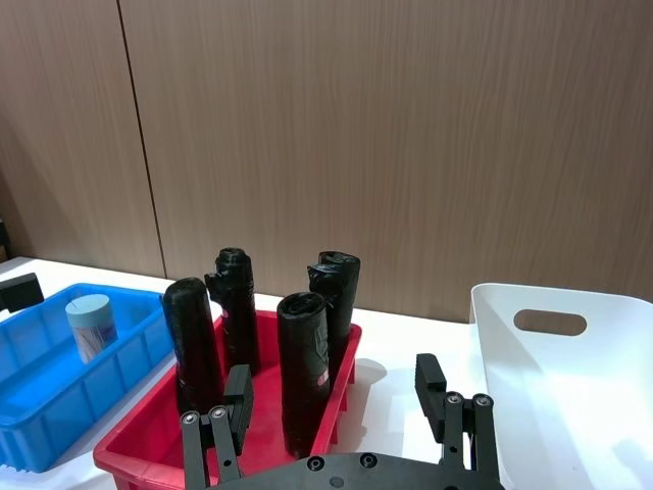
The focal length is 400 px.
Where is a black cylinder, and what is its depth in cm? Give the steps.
Location: (300, 311)
Endpoints: (281, 376), (327, 374)
Apparent size = sqrt((327 - 281)^2 + (376 - 374)^2) = 46 px
True size: about 4.1 cm
Distance from the camera = focal length * true size / apparent size = 400 * 4.1 / 46 = 35.7 cm
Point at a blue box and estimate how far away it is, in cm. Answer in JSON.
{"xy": [55, 395], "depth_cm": 37.1}
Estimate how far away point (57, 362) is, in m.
0.532
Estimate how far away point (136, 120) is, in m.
0.667
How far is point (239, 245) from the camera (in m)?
0.693
